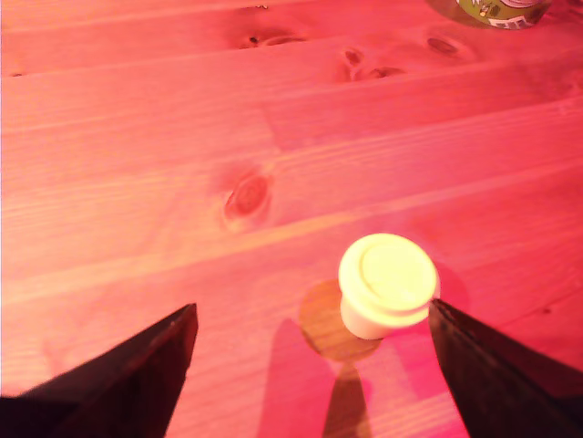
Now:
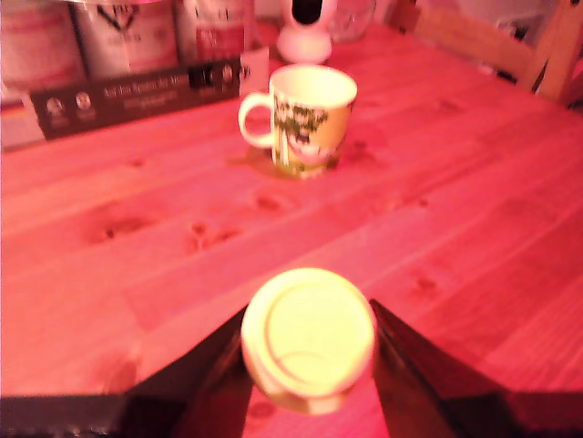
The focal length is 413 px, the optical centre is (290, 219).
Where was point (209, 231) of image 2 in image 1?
[366, 62]
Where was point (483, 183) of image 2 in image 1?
out of view
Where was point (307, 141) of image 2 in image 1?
out of view
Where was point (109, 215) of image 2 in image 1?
[255, 21]
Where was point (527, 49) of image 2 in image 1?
out of view
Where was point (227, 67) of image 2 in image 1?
out of view
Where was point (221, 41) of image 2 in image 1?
out of view
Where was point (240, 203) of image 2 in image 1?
[408, 40]
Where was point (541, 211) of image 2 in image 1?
out of view
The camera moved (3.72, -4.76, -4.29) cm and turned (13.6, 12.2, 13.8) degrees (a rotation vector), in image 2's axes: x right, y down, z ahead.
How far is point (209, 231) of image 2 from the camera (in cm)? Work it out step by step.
Same point in image 1: (366, 62)
Lens distortion: small
With the camera's turn undone = (366, 62) rotated by (-13.6, -12.2, -13.8) degrees = (250, 165)
Shift in y = 165 - 231 = -66 px
Pixels from centre = 165 - 219 = -54 px
Depth = (focal length · move down - pixels from centre · move ahead) / shift = (413 · (-4.76) - (-54) · (-4.29)) / (-66) = (-1965.88 - 231.66) / (-66) = -2197.54 / (-66) = 33.3 cm
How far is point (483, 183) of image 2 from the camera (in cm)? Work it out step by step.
Same point in image 1: out of view, so can't triangulate
Depth ≈ 42.0 cm
